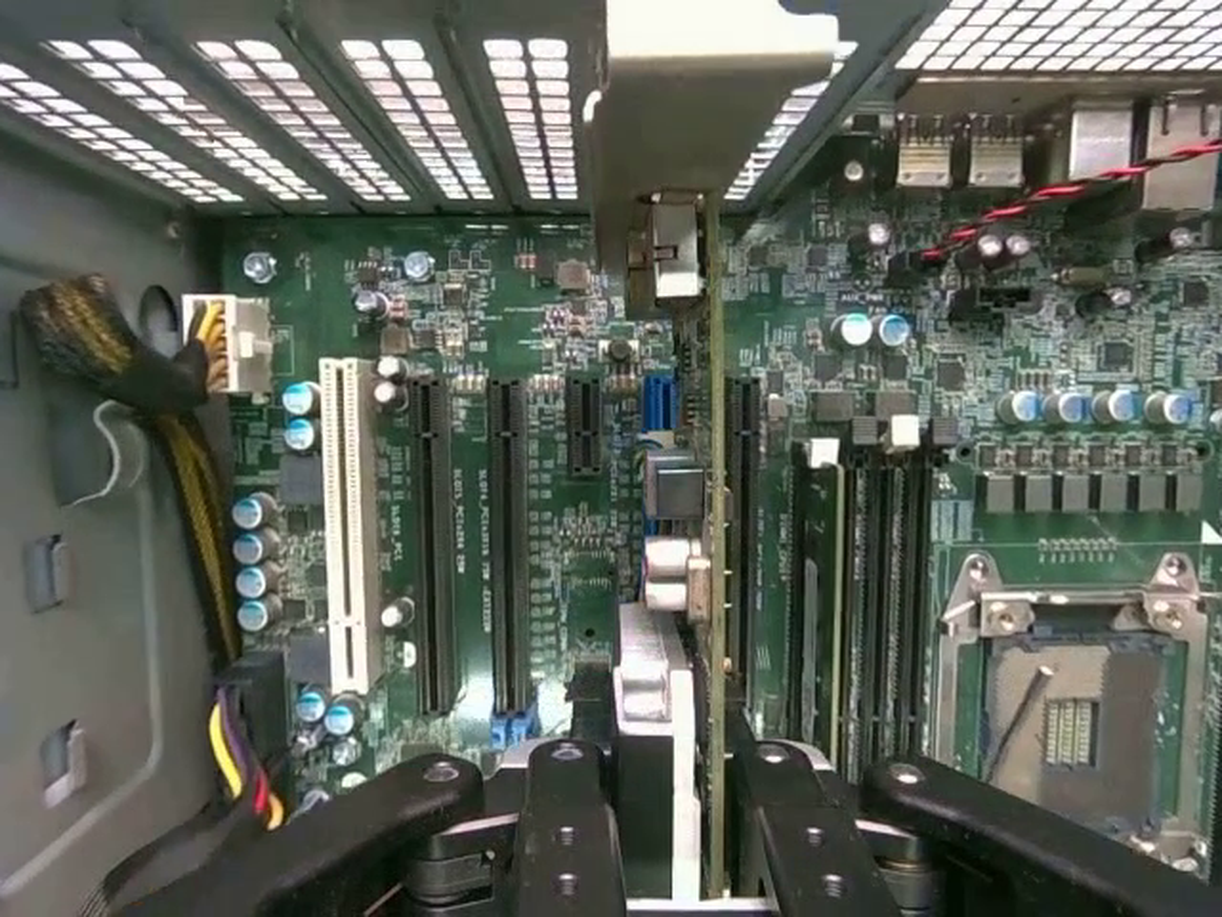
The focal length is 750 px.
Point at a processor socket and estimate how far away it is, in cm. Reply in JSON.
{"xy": [1070, 707], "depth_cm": 21.0}
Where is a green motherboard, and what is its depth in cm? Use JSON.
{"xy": [499, 344], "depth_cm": 20.0}
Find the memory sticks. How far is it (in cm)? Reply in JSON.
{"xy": [820, 593], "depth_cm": 18.7}
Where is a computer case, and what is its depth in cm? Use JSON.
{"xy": [380, 96], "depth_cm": 12.1}
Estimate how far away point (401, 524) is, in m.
0.203
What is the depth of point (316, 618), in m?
0.205
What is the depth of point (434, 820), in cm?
9.2
